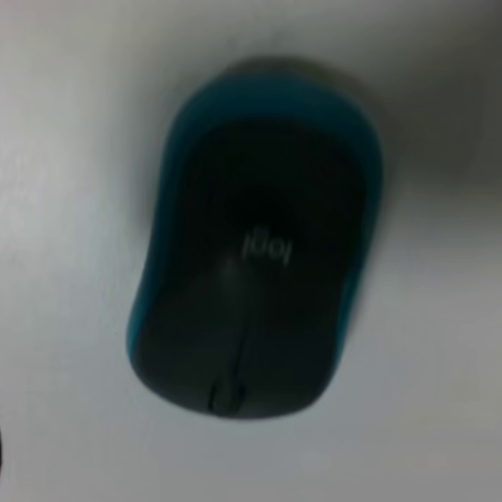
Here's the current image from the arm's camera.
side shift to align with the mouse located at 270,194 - right: 5 mm
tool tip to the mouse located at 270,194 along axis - 36 mm
